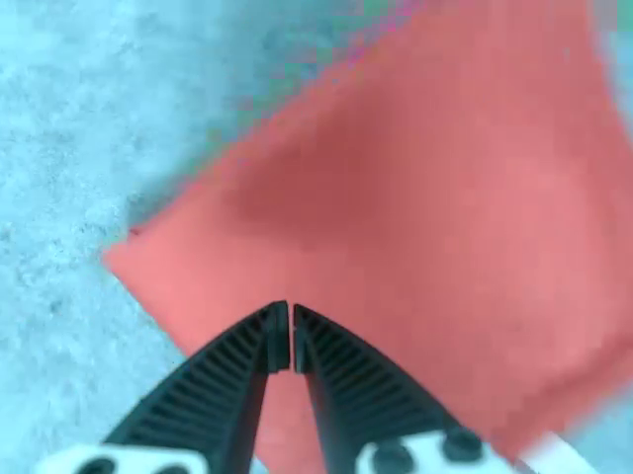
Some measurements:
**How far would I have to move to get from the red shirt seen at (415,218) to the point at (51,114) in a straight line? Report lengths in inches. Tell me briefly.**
Looks like 5.7 inches.

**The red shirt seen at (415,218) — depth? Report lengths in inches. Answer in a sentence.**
It's 6.7 inches away.

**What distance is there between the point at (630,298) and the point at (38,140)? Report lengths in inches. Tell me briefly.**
9.3 inches or so.

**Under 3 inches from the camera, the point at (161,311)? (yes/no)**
no

